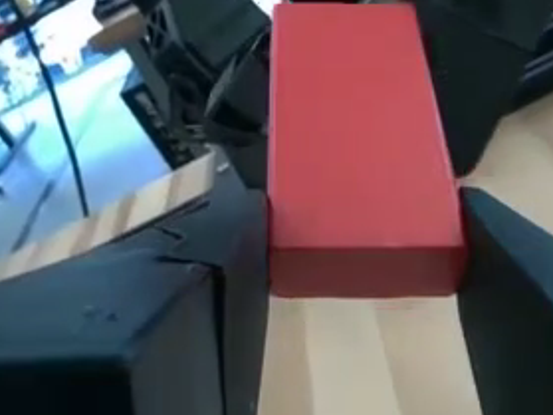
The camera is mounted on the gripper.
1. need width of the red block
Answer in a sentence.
The width of the red block is 1 inch.
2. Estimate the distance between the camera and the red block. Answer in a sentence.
From the lens, the red block is about 4 inches away.
